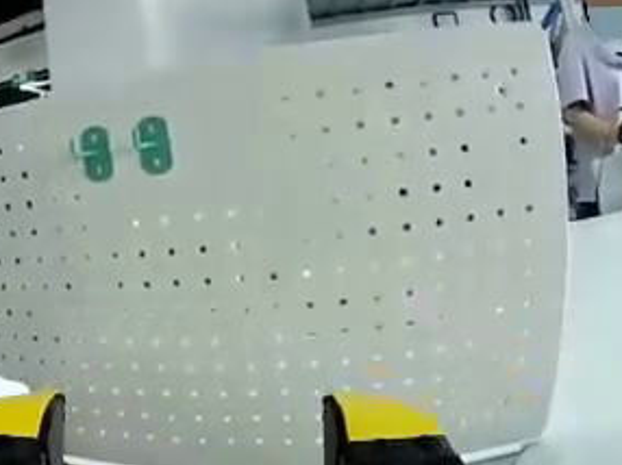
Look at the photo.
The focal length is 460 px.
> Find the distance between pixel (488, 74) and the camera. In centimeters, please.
31.9 centimeters
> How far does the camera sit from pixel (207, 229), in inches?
13.5 inches
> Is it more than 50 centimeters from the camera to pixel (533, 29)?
no
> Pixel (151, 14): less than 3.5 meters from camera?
yes
